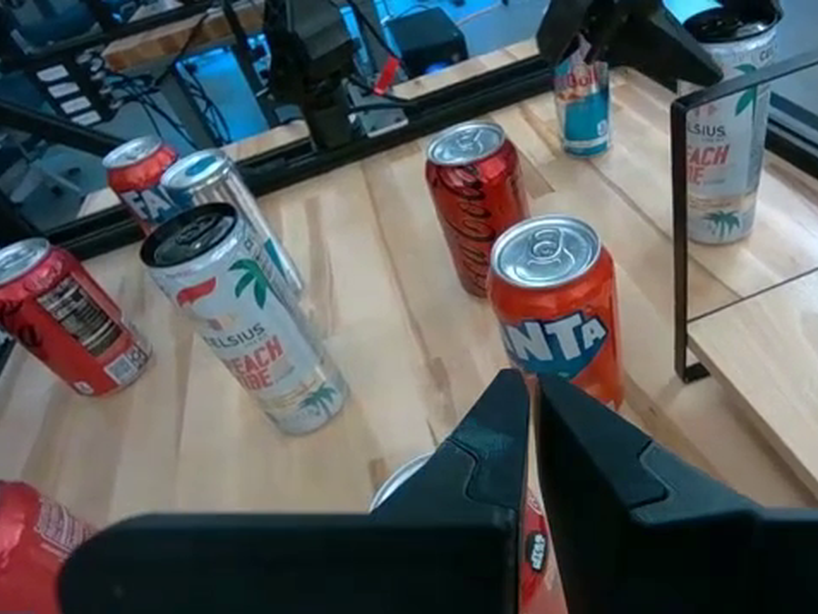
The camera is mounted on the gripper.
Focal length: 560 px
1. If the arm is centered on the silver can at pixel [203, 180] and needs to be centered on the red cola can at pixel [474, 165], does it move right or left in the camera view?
Right.
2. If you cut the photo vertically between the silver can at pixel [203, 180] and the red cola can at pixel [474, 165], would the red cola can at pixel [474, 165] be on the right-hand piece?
Yes.
